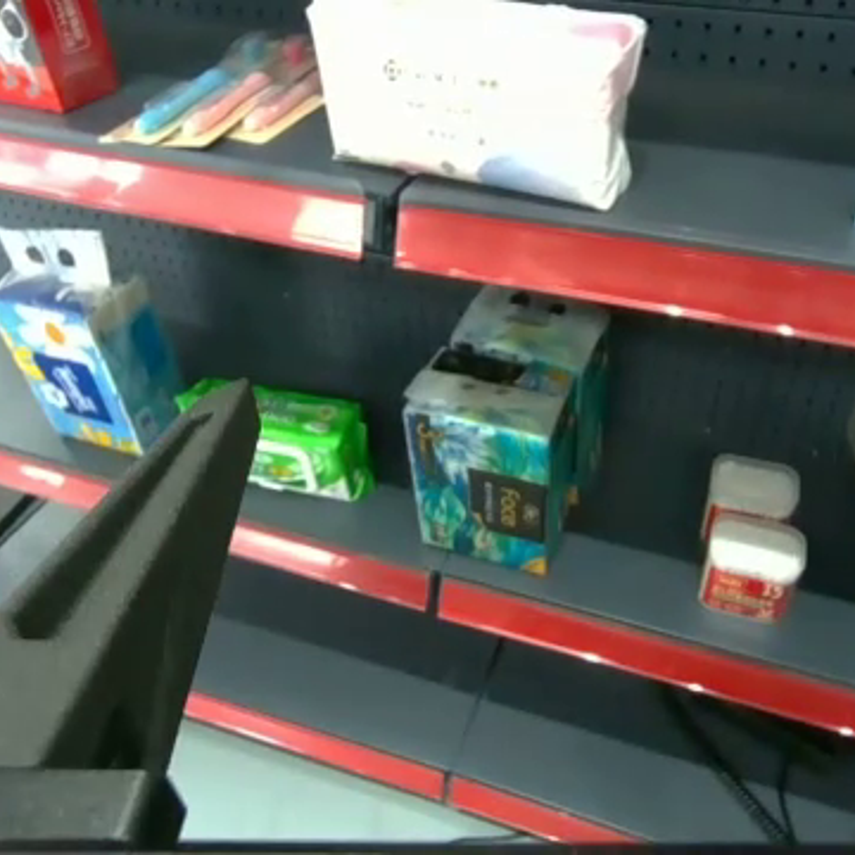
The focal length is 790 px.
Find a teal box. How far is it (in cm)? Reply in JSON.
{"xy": [488, 431], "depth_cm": 63.9}
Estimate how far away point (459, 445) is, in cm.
65.8
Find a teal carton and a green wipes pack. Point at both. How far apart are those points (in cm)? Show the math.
Teal carton: at (81, 331), depth ≈ 73.2 cm
Green wipes pack: at (314, 435), depth ≈ 75.1 cm
Gap in the image plane ≈ 23.5 cm
Depth gap = 75.1 - 73.2 = 1.9 cm
Total distance = √(gap in the image plane² + depth gap²) = √(23.5² + 1.9²) = 23.6 cm
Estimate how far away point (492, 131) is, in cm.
46.8
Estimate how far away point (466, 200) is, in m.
0.49
